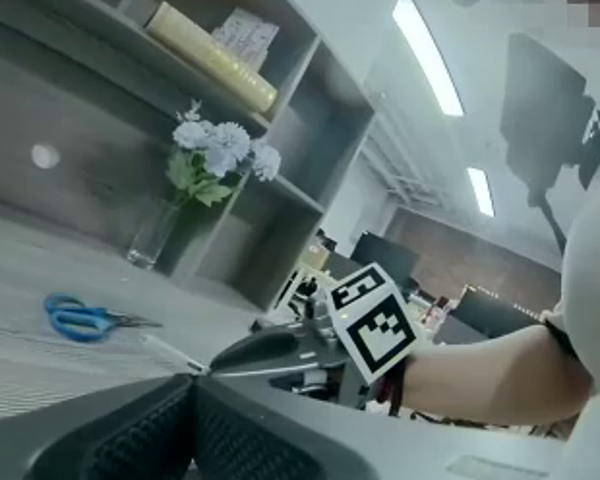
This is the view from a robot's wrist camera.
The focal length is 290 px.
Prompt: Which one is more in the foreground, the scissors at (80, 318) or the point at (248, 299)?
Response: The scissors at (80, 318) is closer to the camera.

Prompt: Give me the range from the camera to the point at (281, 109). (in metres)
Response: Around 0.507 metres.

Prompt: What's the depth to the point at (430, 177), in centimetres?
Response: Estimated at 462.8 centimetres.

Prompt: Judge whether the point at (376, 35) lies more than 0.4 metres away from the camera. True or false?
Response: True.

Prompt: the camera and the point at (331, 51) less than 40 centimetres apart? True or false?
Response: False.

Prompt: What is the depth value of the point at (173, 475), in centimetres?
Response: The point at (173, 475) sits about 8.1 centimetres away.

